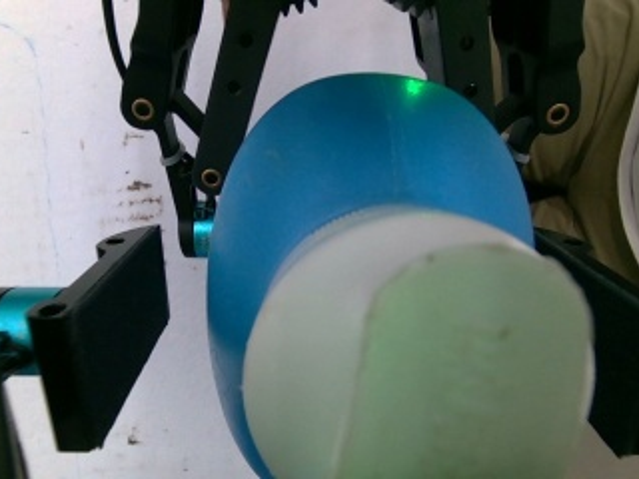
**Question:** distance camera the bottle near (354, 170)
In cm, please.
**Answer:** I'd say 5.7 centimetres.

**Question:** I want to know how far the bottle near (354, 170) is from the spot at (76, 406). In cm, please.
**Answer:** The distance is about 6.0 centimetres.

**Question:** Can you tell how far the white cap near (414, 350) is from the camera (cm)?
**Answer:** Close to 4.4 centimetres.

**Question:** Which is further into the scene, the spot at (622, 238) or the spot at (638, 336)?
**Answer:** Farther: the spot at (622, 238)

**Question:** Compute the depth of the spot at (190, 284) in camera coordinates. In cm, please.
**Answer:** Estimated at 29.4 centimetres.

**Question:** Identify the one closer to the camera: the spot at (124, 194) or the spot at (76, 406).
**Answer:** The spot at (76, 406), it seems.

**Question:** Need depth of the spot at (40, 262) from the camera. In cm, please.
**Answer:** 28.7 centimetres or so.

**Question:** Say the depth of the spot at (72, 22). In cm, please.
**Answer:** Roughly 28.2 centimetres.

